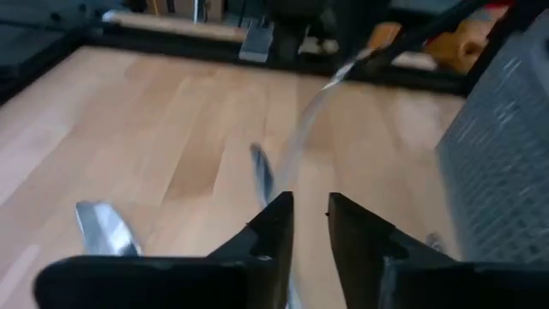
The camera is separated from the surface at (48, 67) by 41.5 centimetres.
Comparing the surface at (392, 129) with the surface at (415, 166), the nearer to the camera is the surface at (415, 166).
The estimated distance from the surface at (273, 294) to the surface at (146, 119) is 36.1 centimetres.
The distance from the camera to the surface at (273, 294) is 5.9 centimetres.
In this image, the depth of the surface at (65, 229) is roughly 24.6 centimetres.
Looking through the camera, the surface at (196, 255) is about 24.5 centimetres away.
